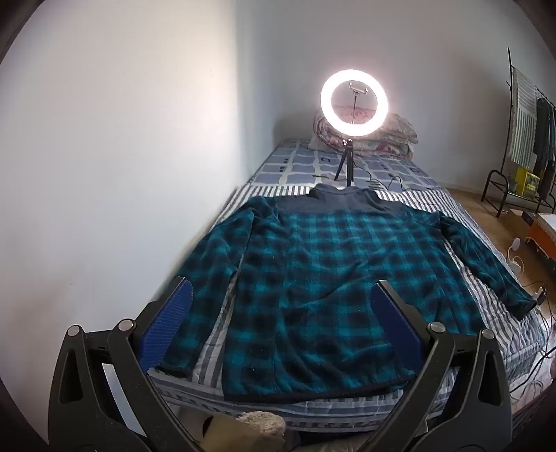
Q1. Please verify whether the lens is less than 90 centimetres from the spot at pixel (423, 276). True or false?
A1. true

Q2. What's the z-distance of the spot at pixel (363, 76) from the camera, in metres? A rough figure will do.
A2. The depth is 0.64 metres.

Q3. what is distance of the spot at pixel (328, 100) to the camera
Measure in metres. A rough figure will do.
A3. The depth is 0.73 metres.

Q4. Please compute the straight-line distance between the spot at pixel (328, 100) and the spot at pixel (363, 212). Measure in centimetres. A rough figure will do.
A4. Straight line: 47 centimetres.

